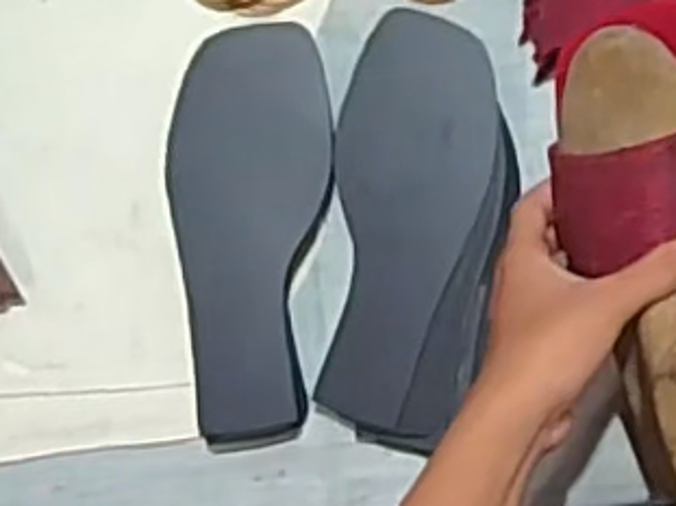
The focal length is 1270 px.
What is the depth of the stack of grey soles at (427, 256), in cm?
66.1
